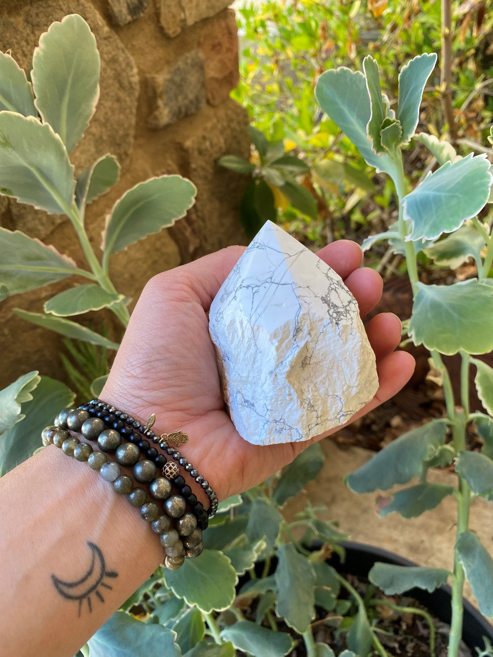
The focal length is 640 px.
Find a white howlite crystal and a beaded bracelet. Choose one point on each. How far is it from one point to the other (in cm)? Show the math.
White howlite crystal: pixel (290, 343), depth ≈ 24.4 cm
Beaded bracelet: pixel (125, 483), depth ≈ 23.3 cm
Gap across the image ≈ 7.9 cm
Depth gap = 24.4 − 23.3 = 1.1 cm
Distance = √(gap across the image² + depth gap²) = √(7.9² + 1.1²) = 8.0 cm
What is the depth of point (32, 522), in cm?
22.8
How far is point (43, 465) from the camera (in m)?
0.245
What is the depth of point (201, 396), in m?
0.280
